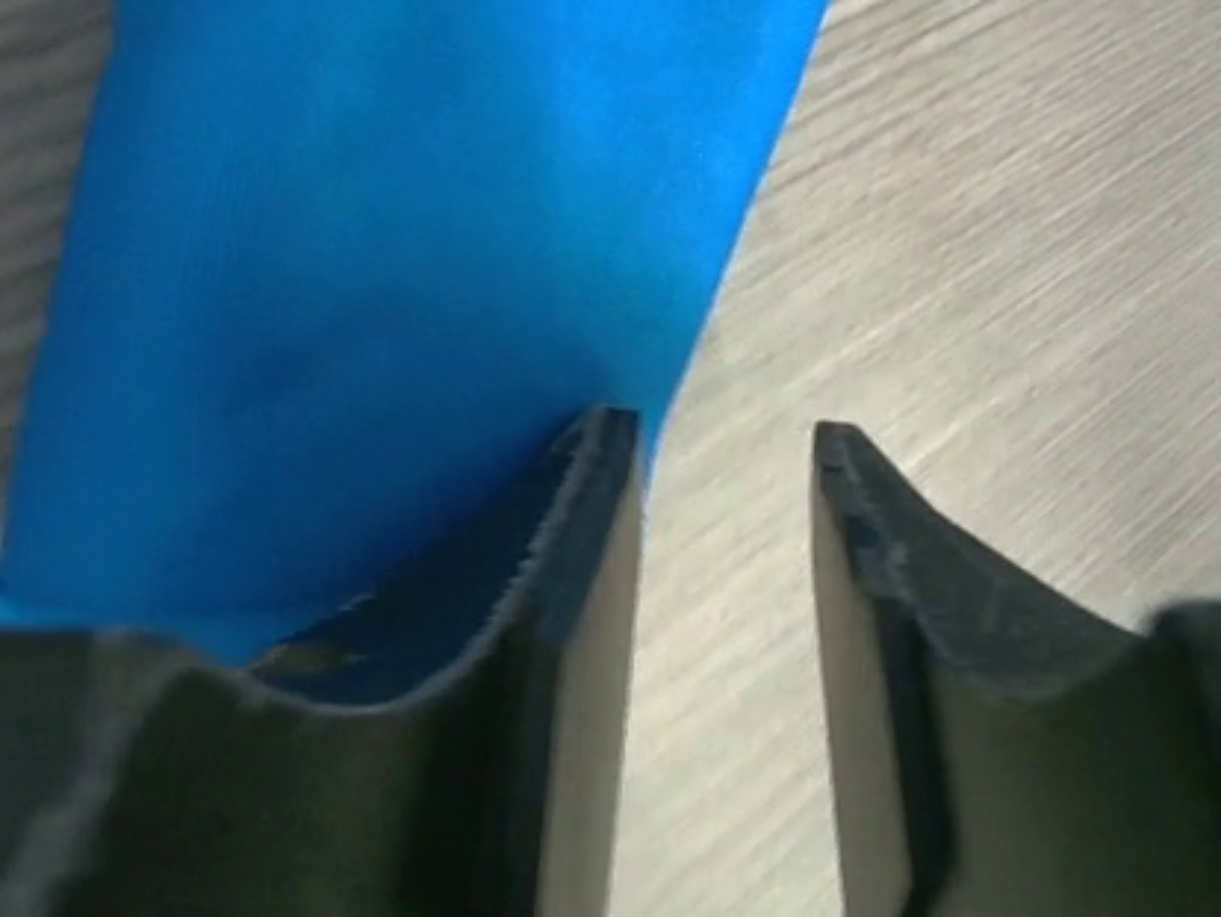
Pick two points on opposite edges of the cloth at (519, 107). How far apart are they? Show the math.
Actual span ≈ 7.5 cm
Opposite edges: (115, 33), (768, 154)
Apparent span = √((768 - 115)² + (154 - 33)²) = 664 px
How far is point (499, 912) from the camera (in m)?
0.065
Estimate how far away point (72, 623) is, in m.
0.112
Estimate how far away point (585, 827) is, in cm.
9.6
